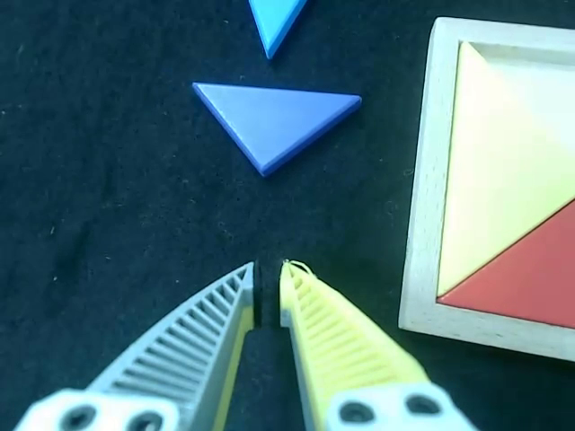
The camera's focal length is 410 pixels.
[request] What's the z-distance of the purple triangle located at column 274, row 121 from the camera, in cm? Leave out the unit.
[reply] 15.1
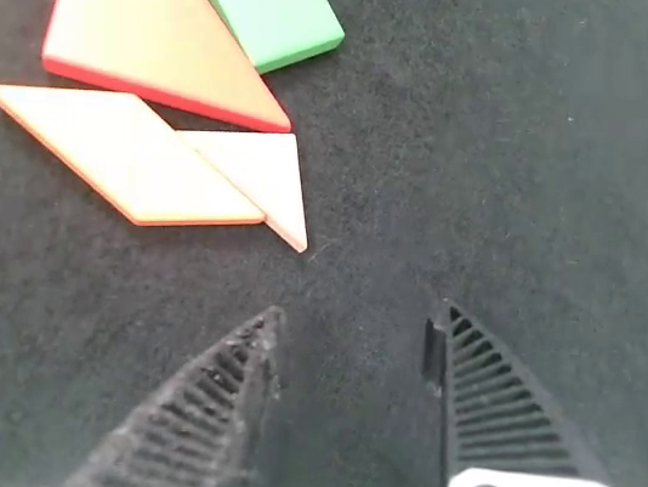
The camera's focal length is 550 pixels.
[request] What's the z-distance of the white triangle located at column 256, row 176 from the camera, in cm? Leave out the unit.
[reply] 15.4
